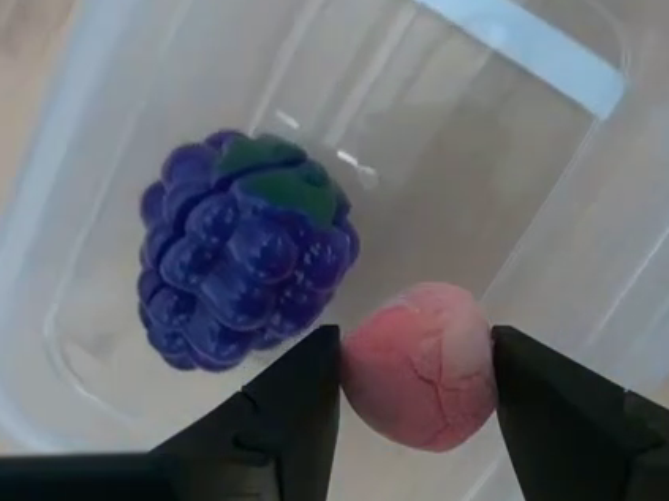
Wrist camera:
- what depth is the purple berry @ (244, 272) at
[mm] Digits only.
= 107
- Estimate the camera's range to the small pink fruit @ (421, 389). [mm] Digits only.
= 87
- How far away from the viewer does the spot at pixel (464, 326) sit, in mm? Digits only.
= 93
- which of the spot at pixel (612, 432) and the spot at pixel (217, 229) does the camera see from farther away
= spot at pixel (217, 229)
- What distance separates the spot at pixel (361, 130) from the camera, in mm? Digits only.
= 141
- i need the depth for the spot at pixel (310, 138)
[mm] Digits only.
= 143
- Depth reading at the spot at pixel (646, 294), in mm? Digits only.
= 139
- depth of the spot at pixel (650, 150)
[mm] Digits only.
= 132
